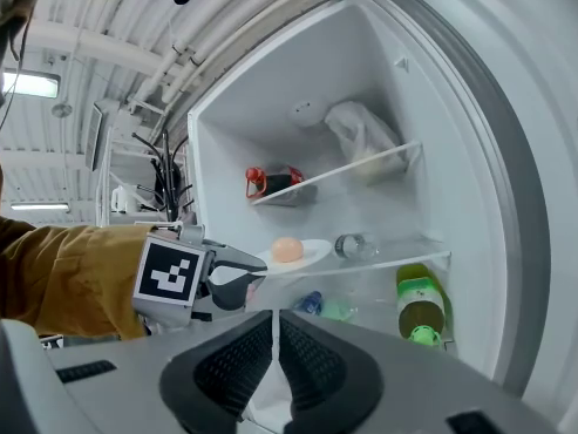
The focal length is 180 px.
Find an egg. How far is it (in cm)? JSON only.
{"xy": [287, 250], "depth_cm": 28.2}
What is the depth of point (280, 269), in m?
0.269
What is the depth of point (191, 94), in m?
1.340
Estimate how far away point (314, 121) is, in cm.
46.1
